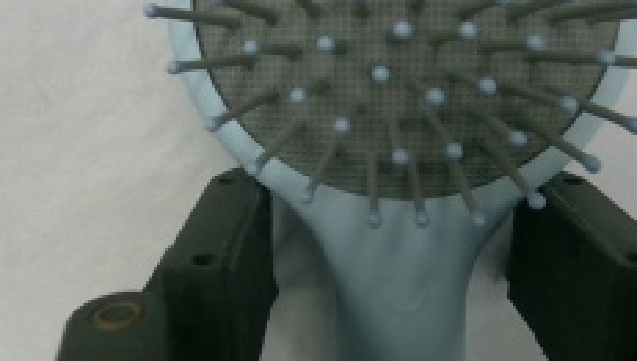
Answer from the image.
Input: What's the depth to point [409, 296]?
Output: about 8.4 cm
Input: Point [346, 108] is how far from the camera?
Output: about 7.9 cm
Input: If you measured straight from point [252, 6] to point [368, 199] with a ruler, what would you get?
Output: about 2.9 cm
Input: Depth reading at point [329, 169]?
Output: about 8.1 cm
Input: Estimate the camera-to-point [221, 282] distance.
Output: about 6.8 cm
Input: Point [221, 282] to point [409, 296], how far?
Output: about 2.9 cm
